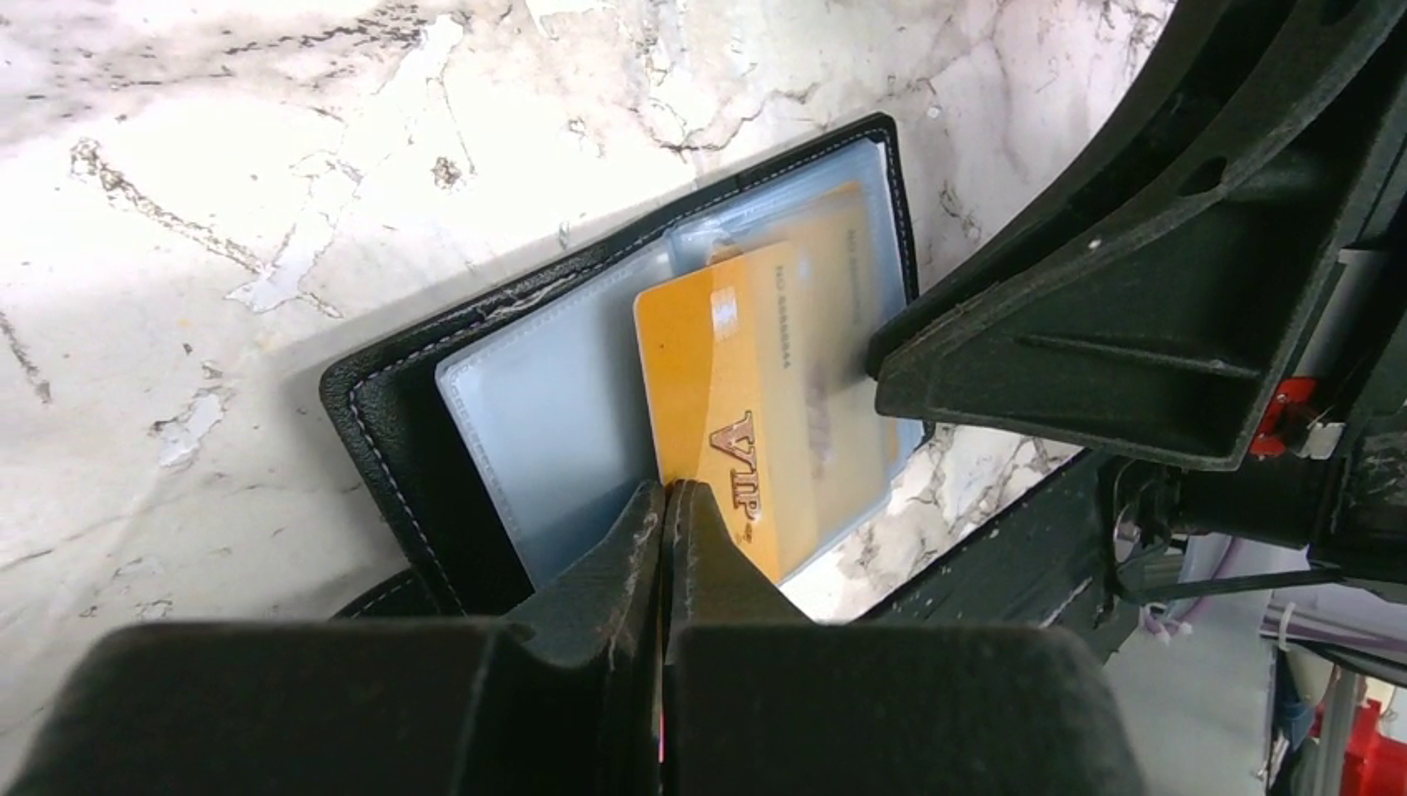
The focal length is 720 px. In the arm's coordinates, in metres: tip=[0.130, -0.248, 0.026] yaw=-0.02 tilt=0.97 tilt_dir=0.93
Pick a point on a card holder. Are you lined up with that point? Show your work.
Card holder: pixel (389, 413)
Where the gripper would land if lowered straight down: (627, 481)
Gap right in the image ≈ -0.052 m
Gap up in the image ≈ 0.021 m
Image right, in the arm's axes = (cos(yaw), sin(yaw)) = (cos(-0.02), sin(-0.02)) = (1.000, -0.020)
Image up, in the arm's axes = (-sin(yaw), cos(yaw)) = (0.020, 1.000)
Move = gap right × image right + gap up × image up = -0.052 × (1.000, -0.020) + 0.021 × (0.020, 1.000) = (-0.052, 0.022) m
New position = tip + move = (0.130, -0.248) + (-0.052, 0.022) = (0.078, -0.226) m
Distance to move = √((-0.052)² + 0.022²) = 0.056 m
Lined up (within 0.02 m)? 0.056 ≥ 0.02, so no
